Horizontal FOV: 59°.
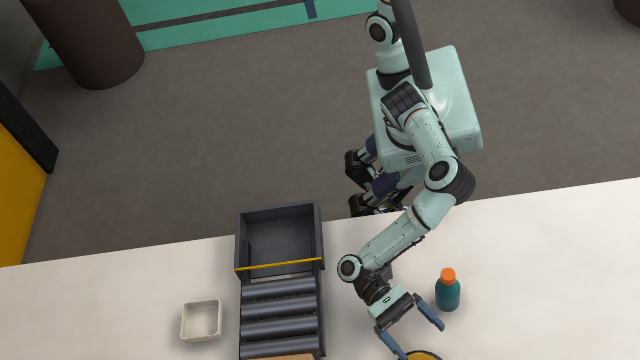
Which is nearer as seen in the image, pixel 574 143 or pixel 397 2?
pixel 397 2

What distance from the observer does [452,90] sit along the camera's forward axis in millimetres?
1706

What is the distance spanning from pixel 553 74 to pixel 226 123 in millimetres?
1643

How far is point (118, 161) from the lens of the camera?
291.6 cm

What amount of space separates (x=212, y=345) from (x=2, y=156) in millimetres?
1794

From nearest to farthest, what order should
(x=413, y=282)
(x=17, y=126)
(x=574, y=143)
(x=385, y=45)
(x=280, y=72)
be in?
1. (x=413, y=282)
2. (x=385, y=45)
3. (x=574, y=143)
4. (x=17, y=126)
5. (x=280, y=72)

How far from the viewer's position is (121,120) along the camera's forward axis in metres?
3.10

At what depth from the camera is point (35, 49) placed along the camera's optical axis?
363.0cm

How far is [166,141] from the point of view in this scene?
2943 mm

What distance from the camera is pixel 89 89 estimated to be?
3.29 metres

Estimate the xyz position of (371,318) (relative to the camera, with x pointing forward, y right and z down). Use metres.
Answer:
(1.261, 0.114, 0.306)

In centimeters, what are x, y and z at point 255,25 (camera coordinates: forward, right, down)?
(338.4, -38.3, -91.6)

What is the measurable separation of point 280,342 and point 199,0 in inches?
113.22

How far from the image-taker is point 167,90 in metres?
3.18

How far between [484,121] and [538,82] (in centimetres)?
35.9

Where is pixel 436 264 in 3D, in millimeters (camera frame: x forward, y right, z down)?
(1400, 286, 207)

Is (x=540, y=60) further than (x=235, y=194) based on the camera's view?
Yes

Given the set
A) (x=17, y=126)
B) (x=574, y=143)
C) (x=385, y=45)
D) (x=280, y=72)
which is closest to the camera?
(x=385, y=45)

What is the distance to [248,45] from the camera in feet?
10.81

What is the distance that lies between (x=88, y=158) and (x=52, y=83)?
0.74m

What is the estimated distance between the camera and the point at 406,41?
60.59 inches

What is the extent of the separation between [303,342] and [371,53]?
6.926ft

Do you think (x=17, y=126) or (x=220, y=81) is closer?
(x=17, y=126)
